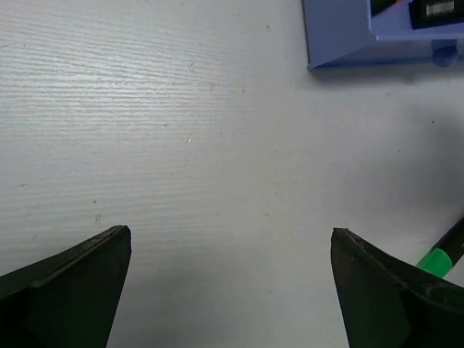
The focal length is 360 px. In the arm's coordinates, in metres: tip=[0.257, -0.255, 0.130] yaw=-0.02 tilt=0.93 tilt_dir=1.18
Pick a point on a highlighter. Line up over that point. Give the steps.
Highlighter: pixel (445, 255)
Where the gripper would land: (165, 212)
Error right in the picture ≈ 0.267 m
Error up in the picture ≈ -0.051 m
Picture right, in the arm's axes = (cos(yaw), sin(yaw)) = (cos(-0.02), sin(-0.02)) = (1.000, -0.020)
Picture up, in the arm's axes = (-sin(yaw), cos(yaw)) = (0.020, 1.000)
Move = error right × picture right + error up × picture up = 0.267 × (1.000, -0.020) + (-0.051) × (0.020, 1.000) = (0.266, -0.056) m
New position = tip + move = (0.257, -0.255) + (0.266, -0.056) = (0.523, -0.311) m
Distance to move = √(0.266² + (-0.056)²) = 0.272 m
Lined up before the move (within 0.02 m)? 0.272 ≥ 0.02, so no
